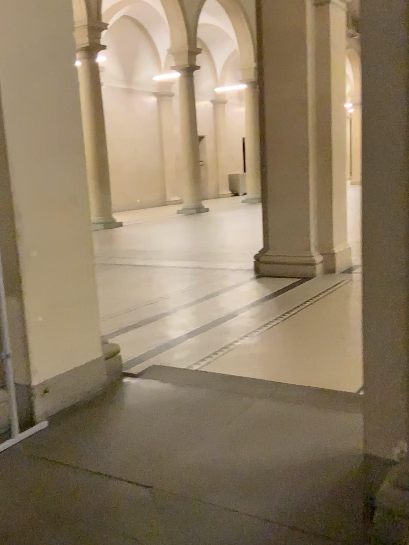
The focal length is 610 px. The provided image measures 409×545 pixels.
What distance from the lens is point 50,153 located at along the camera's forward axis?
3.19 metres

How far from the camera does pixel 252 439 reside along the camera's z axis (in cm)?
291

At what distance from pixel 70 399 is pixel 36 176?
1223 mm

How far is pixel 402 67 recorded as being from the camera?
1.96 meters

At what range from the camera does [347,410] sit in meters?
3.19

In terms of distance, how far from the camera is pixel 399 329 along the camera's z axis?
2.10 metres

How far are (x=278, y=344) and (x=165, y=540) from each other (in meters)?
2.31

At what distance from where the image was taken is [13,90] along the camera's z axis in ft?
9.79

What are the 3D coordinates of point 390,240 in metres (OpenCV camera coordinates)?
(0.63, -0.11, 2.08)

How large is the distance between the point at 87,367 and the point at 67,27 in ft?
6.14

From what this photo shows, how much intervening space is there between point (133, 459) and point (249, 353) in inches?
61.8

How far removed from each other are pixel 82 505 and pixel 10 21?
2261 mm

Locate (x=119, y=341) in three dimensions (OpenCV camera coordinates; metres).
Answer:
(-0.61, 0.50, 4.42)

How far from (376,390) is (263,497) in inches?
24.2

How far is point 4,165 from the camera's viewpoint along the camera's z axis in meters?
2.91

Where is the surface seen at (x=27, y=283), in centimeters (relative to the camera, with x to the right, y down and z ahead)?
(-90, 6, 310)

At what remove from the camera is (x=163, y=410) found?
330 cm

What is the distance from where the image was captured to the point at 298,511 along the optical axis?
2.29m
